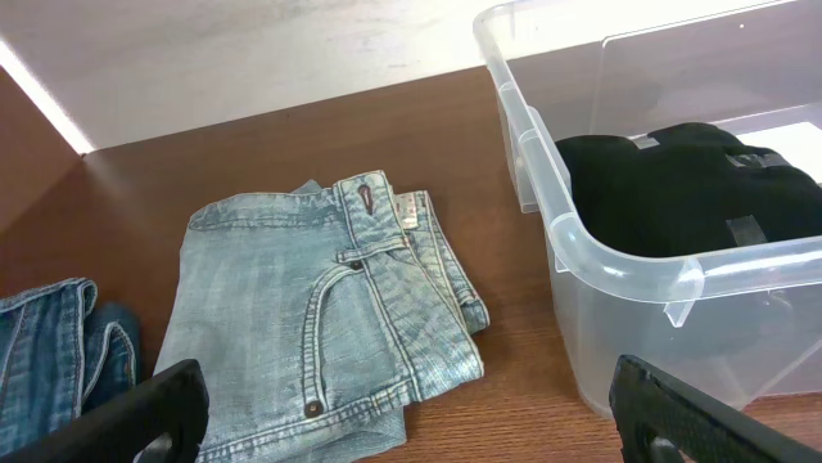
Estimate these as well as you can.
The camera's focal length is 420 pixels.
So to get the waistband at [263, 211] to the cloth at [681, 181], are we moving it closer to the camera or farther from the camera?
closer
Which direction, right or left, takes the gripper closer to the cloth at [681, 181]?
right
Which horizontal direction in the frame leads the cloth at [681, 181] to the waistband at [263, 211]?
left
